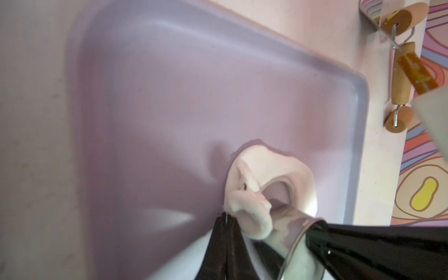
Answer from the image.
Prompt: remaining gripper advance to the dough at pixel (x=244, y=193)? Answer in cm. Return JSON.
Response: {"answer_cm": 1.1}

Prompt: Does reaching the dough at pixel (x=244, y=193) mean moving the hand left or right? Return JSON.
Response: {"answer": "right"}

